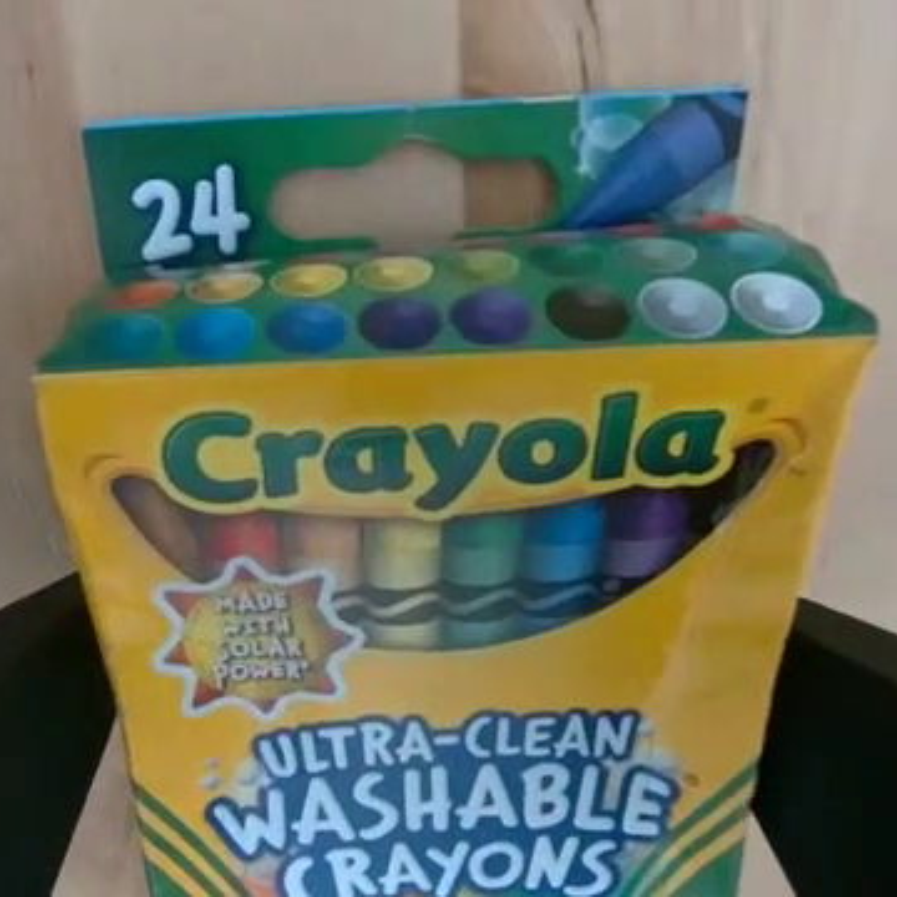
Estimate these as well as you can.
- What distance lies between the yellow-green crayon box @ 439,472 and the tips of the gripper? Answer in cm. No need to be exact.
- Approximately 5cm.
